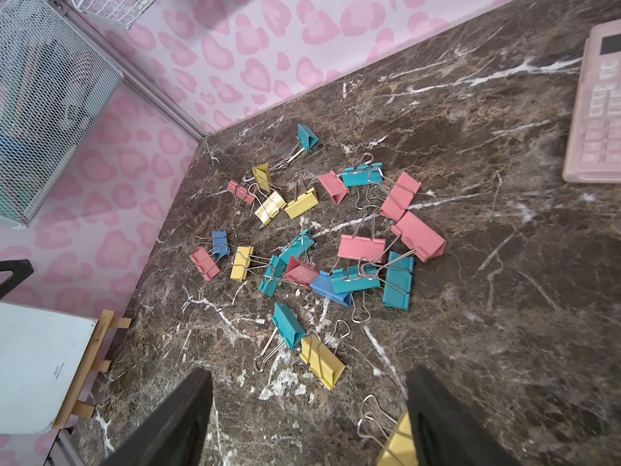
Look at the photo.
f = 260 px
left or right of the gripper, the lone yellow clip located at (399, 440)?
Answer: Right
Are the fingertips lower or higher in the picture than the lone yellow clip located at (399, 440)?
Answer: Higher
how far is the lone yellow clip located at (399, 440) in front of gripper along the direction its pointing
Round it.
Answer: 6cm
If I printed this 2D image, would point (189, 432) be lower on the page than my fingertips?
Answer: Yes
